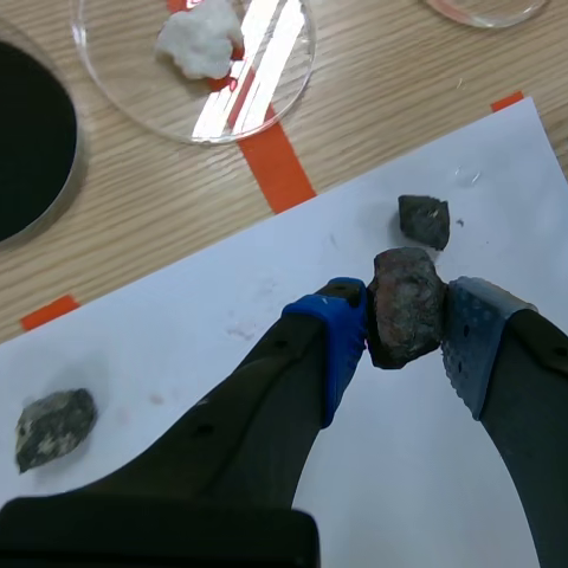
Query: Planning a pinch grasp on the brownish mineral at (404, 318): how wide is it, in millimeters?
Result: 23 mm wide.
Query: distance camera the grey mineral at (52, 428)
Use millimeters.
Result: I'd estimate 148 mm.
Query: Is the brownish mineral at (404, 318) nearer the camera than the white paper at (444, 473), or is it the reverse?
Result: The brownish mineral is in front.
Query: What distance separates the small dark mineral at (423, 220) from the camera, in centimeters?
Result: 18.8 cm, roughly.
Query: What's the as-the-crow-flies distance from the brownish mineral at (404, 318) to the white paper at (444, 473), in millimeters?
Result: Around 100 mm, point to point.
